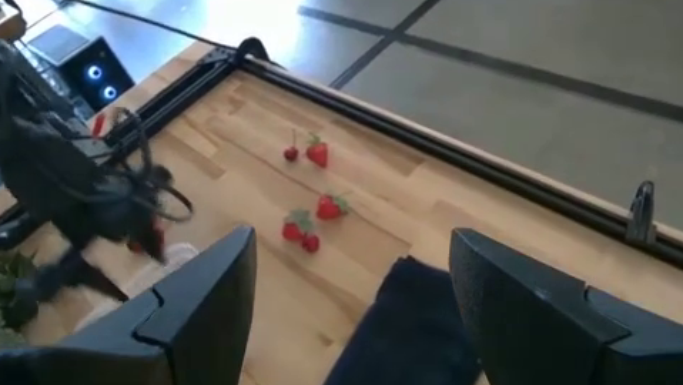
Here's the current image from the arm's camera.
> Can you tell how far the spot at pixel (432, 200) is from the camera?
about 59.7 centimeters
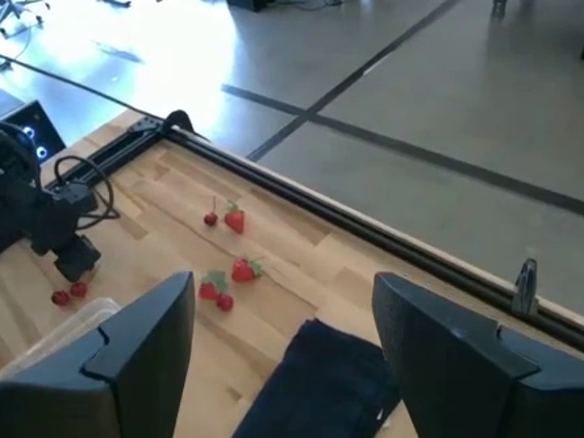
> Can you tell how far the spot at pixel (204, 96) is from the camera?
about 274.6 centimeters
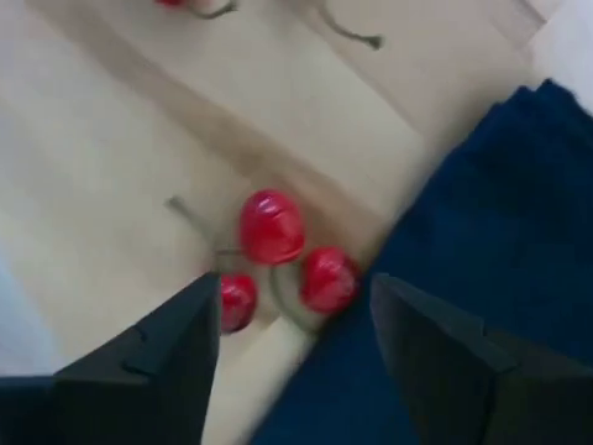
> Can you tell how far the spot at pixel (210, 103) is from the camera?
about 14.4 centimeters
